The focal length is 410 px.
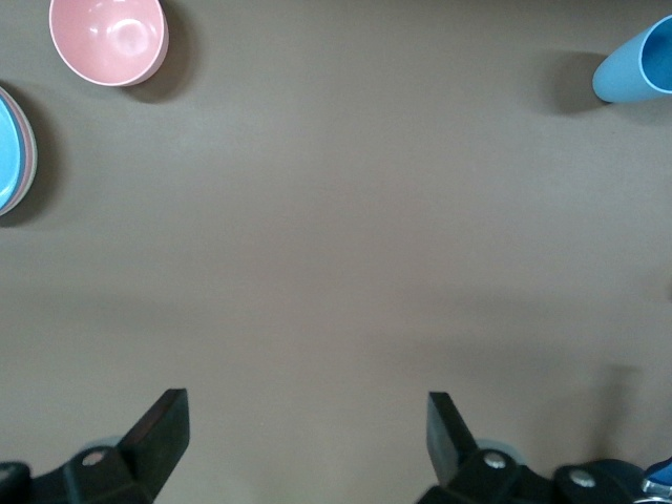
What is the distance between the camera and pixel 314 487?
2.036ft

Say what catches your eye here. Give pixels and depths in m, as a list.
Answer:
- table (307, 410): 0.599 m

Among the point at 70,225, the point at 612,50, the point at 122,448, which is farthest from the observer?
the point at 70,225

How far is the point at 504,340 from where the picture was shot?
0.573 m

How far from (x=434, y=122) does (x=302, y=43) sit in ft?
0.646

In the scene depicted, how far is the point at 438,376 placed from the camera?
584 millimetres

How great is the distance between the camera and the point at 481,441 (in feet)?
1.965

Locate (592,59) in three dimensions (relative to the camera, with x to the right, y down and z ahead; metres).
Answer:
(0.323, -0.247, 0.511)

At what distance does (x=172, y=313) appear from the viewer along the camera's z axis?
581mm

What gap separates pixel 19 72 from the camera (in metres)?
0.535

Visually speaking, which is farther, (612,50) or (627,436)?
(627,436)

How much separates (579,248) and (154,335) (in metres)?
0.609

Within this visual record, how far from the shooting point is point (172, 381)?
0.599 metres

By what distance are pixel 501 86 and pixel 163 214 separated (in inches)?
18.93

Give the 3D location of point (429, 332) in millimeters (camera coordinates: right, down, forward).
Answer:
(129, 111, 574)

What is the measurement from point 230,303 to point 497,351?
1.262 ft

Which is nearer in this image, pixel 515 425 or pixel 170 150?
pixel 170 150

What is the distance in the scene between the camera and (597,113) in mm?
521
